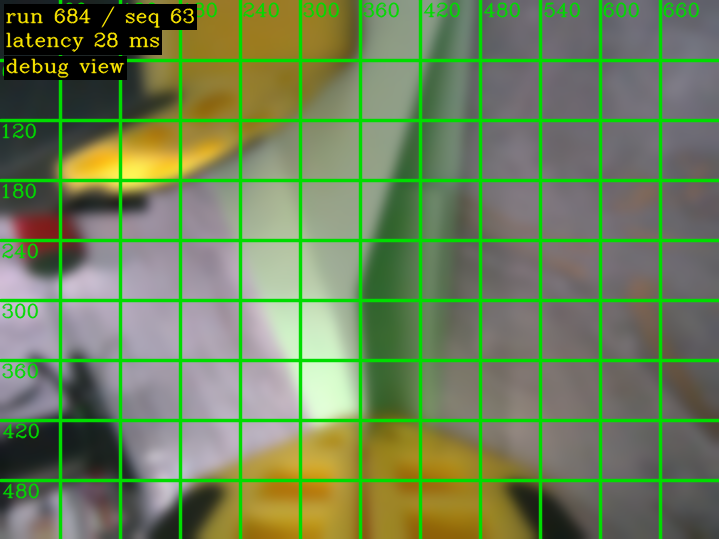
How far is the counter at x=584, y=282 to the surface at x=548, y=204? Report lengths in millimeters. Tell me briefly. Straight line: 12 millimeters.
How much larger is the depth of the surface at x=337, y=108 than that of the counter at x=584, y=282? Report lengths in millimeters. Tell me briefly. I'd say 32 millimeters.
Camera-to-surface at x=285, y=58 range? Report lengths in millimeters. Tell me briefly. It's 72 millimeters away.
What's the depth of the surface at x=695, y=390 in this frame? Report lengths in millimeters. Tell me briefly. Close to 52 millimeters.
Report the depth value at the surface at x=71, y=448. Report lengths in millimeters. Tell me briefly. 355 millimeters.
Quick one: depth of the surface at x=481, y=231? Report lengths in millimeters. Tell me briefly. It's roughly 72 millimeters from the lens.
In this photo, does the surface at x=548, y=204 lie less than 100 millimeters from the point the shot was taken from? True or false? True.
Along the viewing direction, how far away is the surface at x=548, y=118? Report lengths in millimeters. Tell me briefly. The surface at x=548, y=118 sits about 61 millimeters away.
